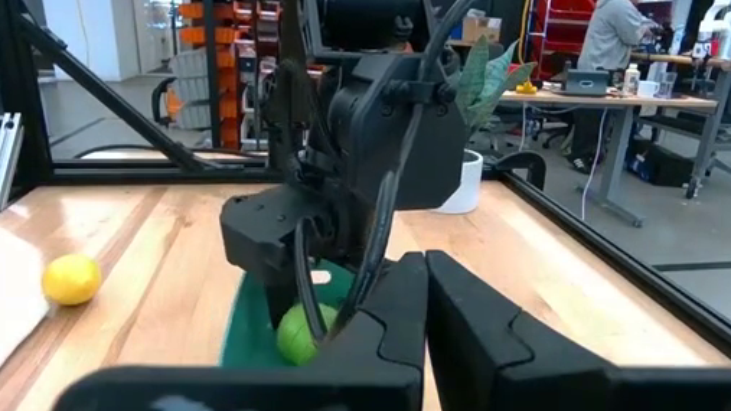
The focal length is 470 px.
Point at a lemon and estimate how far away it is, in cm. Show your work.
Location: (72, 279)
Edges: (71, 254), (71, 305)
Apparent span = 305 - 254 = 51 px
Real span ≈ 4.3 cm
Distance from the camera = focal length * real span / apparent span = 470 * 4.3 / 51 = 39.6 cm
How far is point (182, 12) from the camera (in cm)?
235.0
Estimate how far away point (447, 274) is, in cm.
8.9
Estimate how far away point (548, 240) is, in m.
0.58
